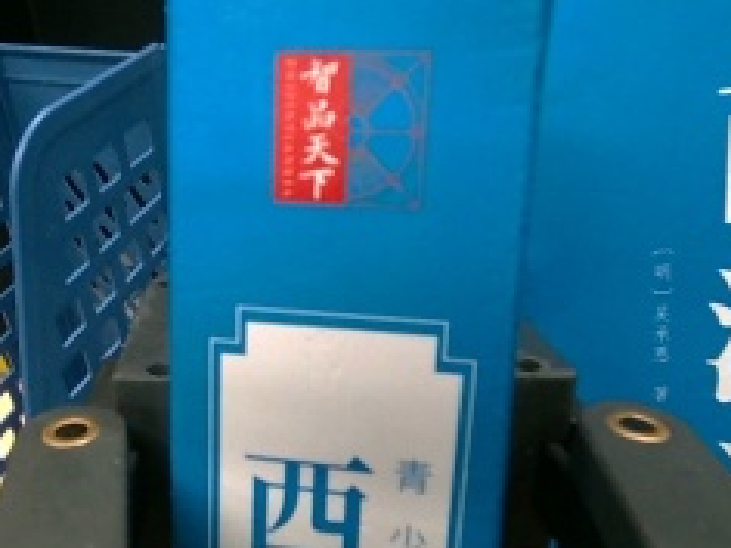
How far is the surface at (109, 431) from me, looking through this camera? 6.8 centimetres
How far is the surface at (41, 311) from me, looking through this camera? 18.1 centimetres
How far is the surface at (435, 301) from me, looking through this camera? 6.6 centimetres
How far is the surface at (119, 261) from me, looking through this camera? 21.6 centimetres
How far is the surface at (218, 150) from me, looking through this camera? 6.3 centimetres
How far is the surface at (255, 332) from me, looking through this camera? 6.6 centimetres
